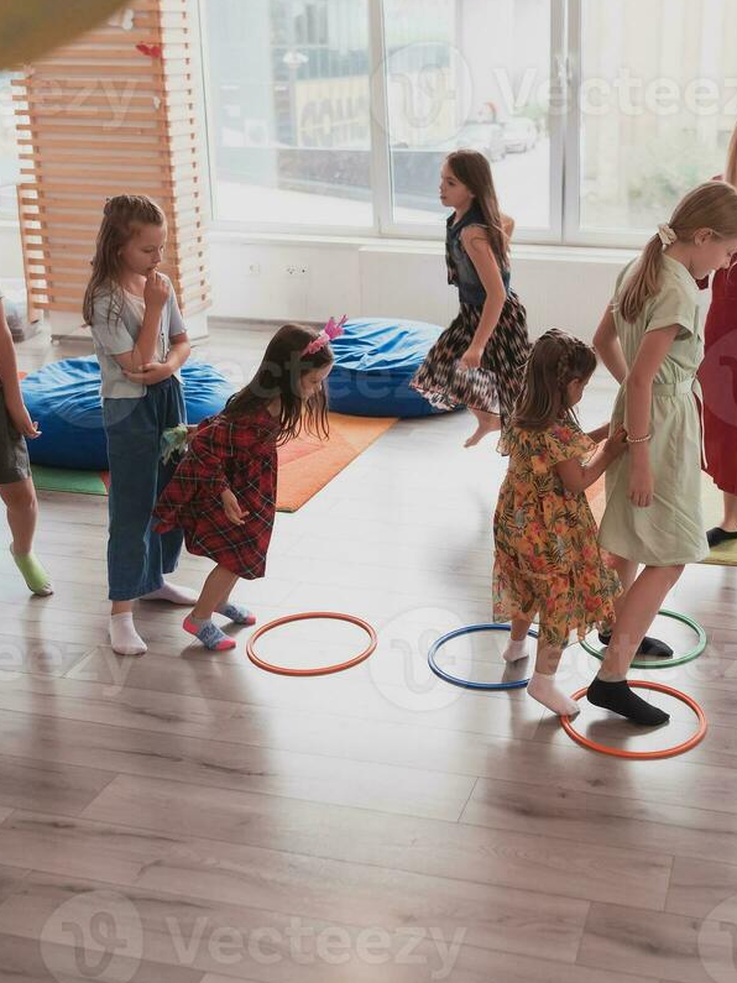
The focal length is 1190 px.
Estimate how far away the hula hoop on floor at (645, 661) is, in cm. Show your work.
Opposite edges: (594, 658), (699, 622)
Real size ≈ 31.4 cm
Size in the image = √((699 - 594)² + (658 - 622)²) = 111 px
Distance from the camera = focal length · real size / size in the image = 1190 · 31.4 / 111 = 336.6 cm
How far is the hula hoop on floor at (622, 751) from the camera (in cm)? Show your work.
Opposite edges: (558, 722), (709, 722)
Real size ≈ 37.6 cm
Size in the image = 709 - 558 = 151 px
Distance from the camera = focal length · real size / size in the image = 1190 · 37.6 / 151 = 296.3 cm
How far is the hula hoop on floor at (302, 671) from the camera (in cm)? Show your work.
Opposite edges: (244, 644), (377, 644)
Real size ≈ 38.8 cm
Size in the image = 377 - 244 = 133 px
Distance from the camera = focal length · real size / size in the image = 1190 · 38.8 / 133 = 347.2 cm
